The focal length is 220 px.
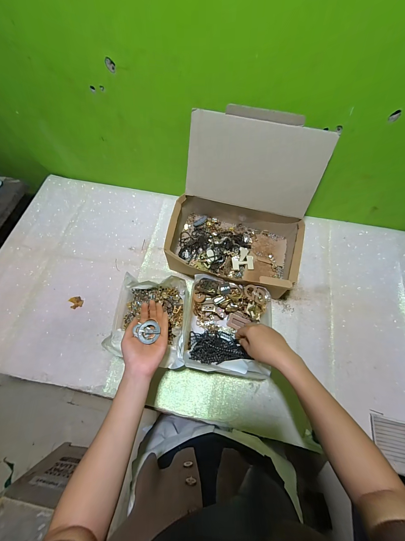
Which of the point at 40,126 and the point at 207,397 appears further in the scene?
the point at 40,126

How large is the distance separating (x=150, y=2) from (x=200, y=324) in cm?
61.5

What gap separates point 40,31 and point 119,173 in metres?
0.32

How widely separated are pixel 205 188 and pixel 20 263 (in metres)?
0.56

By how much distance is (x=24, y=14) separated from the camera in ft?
1.26

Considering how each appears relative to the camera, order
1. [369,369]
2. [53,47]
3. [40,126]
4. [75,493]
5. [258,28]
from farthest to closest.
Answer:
[40,126], [369,369], [53,47], [258,28], [75,493]

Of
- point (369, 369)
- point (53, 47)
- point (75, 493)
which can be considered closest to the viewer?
point (75, 493)

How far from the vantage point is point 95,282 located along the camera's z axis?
0.60m

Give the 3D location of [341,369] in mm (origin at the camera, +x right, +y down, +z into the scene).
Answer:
(329, 234, 514)

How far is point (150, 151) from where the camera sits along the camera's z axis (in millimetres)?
584

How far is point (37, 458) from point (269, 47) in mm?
1680

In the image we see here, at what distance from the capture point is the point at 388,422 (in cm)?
46.4

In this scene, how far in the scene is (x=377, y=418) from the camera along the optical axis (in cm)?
47.0

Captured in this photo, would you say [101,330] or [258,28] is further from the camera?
[101,330]

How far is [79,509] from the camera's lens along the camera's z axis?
0.27m

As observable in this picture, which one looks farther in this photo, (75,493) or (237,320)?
(237,320)

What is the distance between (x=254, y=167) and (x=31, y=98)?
1.825ft

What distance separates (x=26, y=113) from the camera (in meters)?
0.56

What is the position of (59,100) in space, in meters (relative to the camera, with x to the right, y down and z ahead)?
(-0.337, -0.399, 0.509)

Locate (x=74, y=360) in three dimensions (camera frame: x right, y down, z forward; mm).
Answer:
(-312, 218, 528)

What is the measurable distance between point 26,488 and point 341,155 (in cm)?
134.2

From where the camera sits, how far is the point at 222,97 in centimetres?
45.3

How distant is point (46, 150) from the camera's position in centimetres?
65.5
